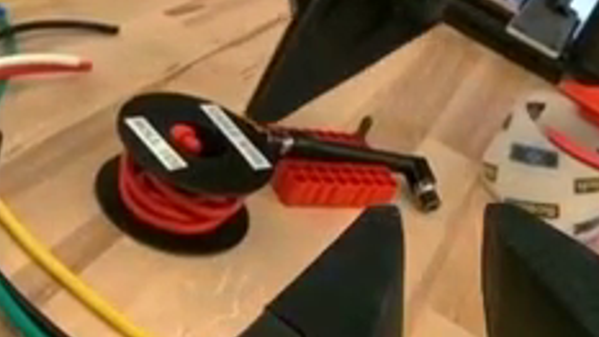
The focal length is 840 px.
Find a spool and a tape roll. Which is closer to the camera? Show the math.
Spool: pixel (188, 168), depth ≈ 32.6 cm
Tape roll: pixel (572, 158), depth ≈ 45.4 cm
Compare the depths: 32.6 < 45.4
Closer to the camera: spool
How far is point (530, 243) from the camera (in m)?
0.09
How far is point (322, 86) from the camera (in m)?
0.34
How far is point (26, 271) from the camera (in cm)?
29.0
